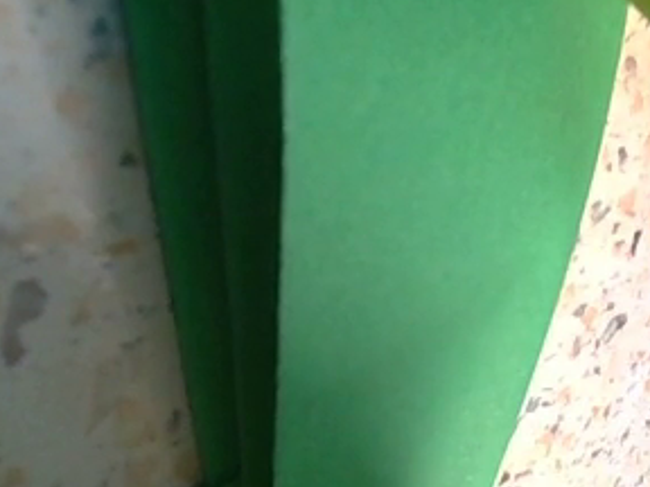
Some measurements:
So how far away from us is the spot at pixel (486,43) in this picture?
Approx. 6.5 centimeters
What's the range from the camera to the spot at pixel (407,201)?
Approx. 6.6 centimeters
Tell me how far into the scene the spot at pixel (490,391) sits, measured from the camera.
Approx. 8.6 centimeters
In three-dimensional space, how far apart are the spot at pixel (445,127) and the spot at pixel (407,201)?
Approx. 0.6 centimeters
